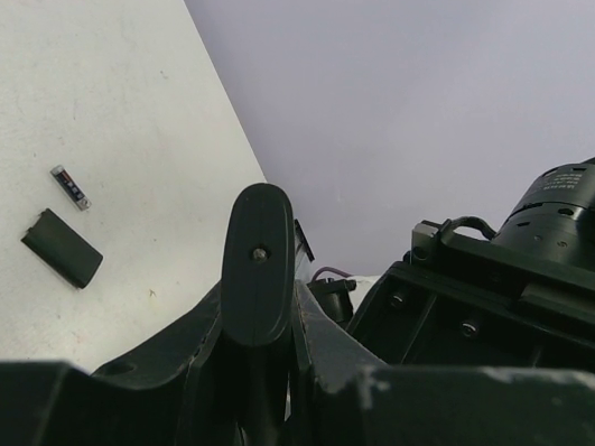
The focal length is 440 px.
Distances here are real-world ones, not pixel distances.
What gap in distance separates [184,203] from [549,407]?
1.755 feet

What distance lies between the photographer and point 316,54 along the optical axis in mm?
750

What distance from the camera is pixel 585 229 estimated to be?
19.3 cm

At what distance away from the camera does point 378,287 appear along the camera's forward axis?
0.179m

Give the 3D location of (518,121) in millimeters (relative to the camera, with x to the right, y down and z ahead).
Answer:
(360, -165, 734)

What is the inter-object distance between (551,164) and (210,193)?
0.567 m

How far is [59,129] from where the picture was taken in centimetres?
39.1

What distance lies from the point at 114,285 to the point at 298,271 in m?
0.467

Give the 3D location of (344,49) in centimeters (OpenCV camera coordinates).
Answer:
(7.7, -28.7, 74.0)

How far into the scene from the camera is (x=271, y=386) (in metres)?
0.090

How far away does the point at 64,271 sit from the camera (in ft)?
1.125

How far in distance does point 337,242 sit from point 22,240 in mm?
623

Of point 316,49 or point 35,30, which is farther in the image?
point 316,49

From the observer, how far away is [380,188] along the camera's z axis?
0.817 m

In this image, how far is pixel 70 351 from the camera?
0.329 metres

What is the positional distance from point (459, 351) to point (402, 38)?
2.176ft

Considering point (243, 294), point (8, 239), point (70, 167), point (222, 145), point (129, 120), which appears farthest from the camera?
point (222, 145)

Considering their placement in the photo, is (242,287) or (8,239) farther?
(8,239)

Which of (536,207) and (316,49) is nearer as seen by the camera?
(536,207)

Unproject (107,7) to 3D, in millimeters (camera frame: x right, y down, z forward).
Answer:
(-227, -257, 518)

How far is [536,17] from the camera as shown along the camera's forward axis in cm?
67.6

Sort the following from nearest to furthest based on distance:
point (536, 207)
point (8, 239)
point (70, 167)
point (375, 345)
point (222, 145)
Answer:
point (375, 345), point (536, 207), point (8, 239), point (70, 167), point (222, 145)

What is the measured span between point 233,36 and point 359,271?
49.9 cm
